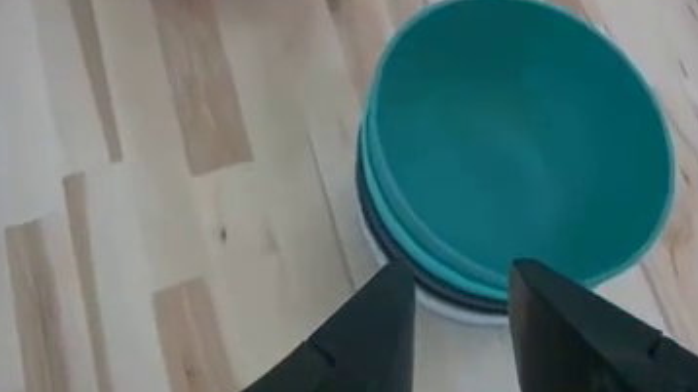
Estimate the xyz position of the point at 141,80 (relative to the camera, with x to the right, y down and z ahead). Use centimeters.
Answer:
(-15.7, -8.8, 49.1)

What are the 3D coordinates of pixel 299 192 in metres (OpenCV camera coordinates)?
(-0.035, -0.003, 0.463)

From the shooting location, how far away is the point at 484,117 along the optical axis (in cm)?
34.0

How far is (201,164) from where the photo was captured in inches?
18.50

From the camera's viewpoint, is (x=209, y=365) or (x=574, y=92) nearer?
(x=574, y=92)

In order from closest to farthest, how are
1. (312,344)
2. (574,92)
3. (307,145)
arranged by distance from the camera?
(312,344), (574,92), (307,145)

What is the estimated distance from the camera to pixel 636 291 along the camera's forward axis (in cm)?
43.9

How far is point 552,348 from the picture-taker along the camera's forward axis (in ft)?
0.267

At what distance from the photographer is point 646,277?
442 millimetres

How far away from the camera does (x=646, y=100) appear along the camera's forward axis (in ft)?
0.974

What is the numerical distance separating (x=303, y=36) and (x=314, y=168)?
11.2 cm

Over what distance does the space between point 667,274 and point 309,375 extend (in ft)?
1.457

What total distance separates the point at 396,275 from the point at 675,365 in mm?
42

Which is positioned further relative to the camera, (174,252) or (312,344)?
(174,252)

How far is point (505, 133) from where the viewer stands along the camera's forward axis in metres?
0.340

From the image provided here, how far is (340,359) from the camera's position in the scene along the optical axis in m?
0.070

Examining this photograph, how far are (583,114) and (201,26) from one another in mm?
314

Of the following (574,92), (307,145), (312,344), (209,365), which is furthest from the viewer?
(307,145)

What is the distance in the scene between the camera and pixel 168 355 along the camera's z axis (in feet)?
1.412

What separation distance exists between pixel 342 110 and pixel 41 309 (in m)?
0.247

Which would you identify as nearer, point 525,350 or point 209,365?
point 525,350

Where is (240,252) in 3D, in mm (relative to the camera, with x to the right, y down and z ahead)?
(-75, 39, 450)

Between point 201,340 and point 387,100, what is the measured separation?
22.1 cm
